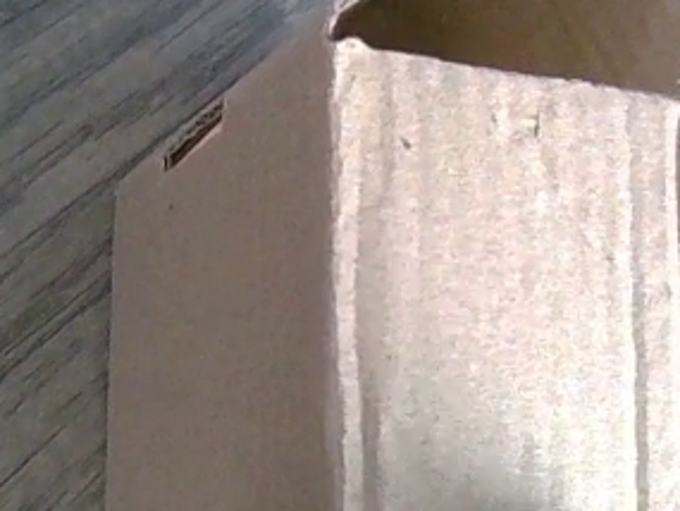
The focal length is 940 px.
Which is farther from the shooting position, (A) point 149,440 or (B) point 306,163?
(A) point 149,440

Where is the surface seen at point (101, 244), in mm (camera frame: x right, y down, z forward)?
(-43, -2, 170)

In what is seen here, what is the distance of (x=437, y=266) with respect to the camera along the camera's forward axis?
92 millimetres

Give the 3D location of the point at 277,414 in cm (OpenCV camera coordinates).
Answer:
(-0.6, 1.6, 9.8)

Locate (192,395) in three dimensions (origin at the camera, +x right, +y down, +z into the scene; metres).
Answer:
(-0.019, 0.018, 0.123)

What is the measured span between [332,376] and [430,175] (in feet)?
0.073

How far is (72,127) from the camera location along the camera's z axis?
169mm

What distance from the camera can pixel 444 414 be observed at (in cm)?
9.0

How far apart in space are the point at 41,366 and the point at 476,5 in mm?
95

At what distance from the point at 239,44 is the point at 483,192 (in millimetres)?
109

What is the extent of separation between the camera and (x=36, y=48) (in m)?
0.167

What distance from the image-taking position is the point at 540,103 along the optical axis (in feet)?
0.326

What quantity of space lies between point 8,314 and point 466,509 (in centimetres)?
9.8

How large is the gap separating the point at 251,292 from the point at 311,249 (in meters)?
0.016

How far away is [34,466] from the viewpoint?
0.159 m

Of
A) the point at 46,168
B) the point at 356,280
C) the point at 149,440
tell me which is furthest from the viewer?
the point at 46,168

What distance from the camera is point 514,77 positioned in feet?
0.325

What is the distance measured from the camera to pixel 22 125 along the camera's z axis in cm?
16.4

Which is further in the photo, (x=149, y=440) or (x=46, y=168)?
(x=46, y=168)

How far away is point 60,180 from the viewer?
0.167 metres

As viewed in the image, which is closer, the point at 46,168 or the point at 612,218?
the point at 612,218

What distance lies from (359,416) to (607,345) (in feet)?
0.100

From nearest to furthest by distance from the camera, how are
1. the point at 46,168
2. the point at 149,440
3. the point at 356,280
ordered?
the point at 356,280, the point at 149,440, the point at 46,168
